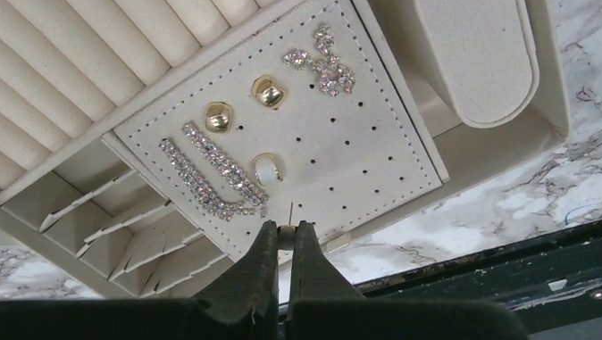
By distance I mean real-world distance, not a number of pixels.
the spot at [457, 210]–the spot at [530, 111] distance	5 inches
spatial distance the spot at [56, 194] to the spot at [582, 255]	16 inches
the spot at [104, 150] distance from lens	8 inches
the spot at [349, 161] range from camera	6 inches
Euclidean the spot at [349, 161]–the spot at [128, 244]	5 inches
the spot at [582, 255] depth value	13 inches
